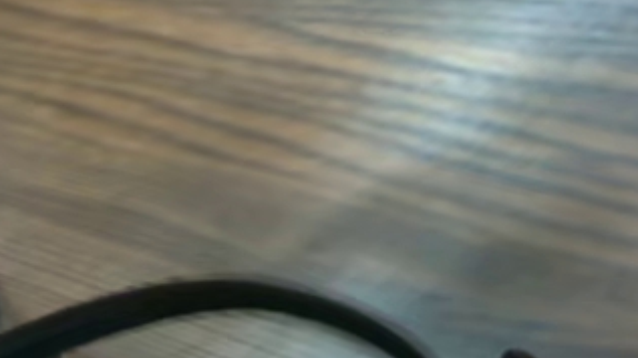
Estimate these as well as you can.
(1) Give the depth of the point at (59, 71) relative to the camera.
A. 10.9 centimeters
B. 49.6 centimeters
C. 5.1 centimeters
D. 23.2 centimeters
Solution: D. 23.2 centimeters
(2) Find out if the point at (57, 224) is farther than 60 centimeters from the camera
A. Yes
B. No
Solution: B. No
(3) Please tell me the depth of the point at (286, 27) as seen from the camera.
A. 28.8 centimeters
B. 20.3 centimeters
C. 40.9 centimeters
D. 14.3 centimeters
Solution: B. 20.3 centimeters
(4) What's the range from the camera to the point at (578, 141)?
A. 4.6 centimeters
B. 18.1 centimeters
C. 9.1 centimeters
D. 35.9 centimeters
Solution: B. 18.1 centimeters
